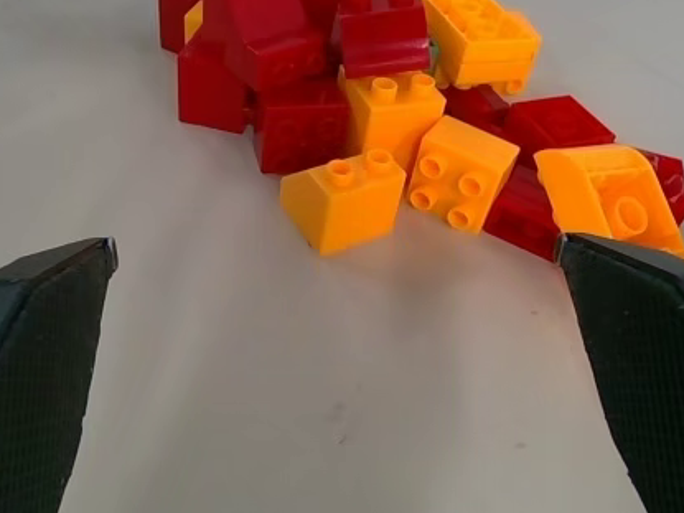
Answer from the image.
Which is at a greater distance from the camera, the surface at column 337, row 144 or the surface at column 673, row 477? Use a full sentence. From the camera's viewpoint, the farther of the surface at column 337, row 144 and the surface at column 673, row 477 is the surface at column 337, row 144.
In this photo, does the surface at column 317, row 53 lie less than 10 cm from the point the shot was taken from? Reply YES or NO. NO
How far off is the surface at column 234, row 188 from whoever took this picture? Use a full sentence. Measured from the camera, the surface at column 234, row 188 is 23.4 cm away.
